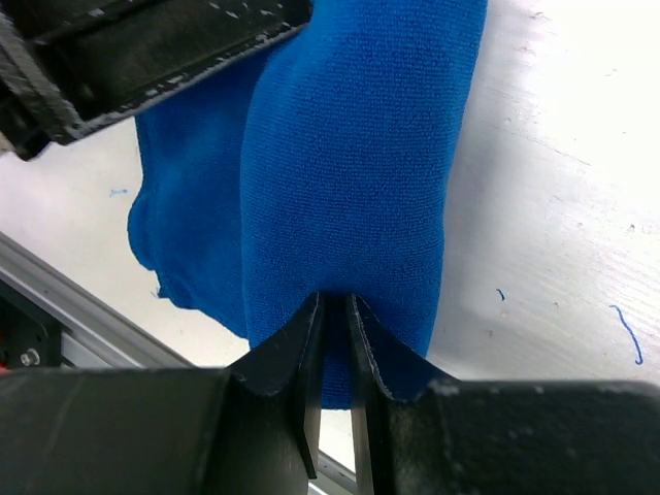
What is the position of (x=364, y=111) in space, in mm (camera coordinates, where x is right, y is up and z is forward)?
(7, 41, 116)

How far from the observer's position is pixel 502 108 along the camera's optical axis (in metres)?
0.141

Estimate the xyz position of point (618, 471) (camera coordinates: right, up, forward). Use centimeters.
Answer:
(2.0, -1.6, 2.9)

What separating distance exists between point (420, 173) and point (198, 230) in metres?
0.116

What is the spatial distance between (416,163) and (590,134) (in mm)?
62

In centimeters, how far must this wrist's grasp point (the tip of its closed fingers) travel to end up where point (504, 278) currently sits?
6.7

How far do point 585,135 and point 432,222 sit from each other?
59 mm

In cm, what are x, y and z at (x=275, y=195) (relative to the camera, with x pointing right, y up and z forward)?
(-2.0, 1.9, 12.9)

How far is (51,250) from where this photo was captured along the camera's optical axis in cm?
28.1

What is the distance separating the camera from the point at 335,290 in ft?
0.447

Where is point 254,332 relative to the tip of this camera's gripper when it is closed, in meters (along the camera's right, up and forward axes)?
(-0.031, -0.012, 0.005)

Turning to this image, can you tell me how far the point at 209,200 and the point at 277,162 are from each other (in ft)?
0.243

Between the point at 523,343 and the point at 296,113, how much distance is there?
0.400 feet

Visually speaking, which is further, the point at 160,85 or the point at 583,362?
the point at 583,362

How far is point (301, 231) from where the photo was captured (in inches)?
5.15

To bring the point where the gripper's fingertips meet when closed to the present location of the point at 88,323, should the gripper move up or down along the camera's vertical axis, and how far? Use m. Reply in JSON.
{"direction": "down", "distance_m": 0.031}

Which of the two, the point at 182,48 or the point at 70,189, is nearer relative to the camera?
the point at 182,48

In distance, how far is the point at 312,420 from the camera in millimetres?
107

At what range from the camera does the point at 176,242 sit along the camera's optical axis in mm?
199

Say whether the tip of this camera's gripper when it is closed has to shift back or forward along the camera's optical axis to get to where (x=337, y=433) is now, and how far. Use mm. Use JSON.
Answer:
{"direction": "forward", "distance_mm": 64}

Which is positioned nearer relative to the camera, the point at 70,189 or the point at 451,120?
the point at 451,120

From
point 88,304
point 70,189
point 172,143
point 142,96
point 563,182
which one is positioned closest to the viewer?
point 142,96

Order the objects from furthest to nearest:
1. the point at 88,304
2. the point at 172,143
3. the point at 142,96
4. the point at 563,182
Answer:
the point at 88,304 → the point at 172,143 → the point at 563,182 → the point at 142,96

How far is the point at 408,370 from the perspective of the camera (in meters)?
0.078

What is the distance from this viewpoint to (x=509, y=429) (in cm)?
3.1

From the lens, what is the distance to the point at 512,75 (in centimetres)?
13.7

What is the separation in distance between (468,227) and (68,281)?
27.4 cm
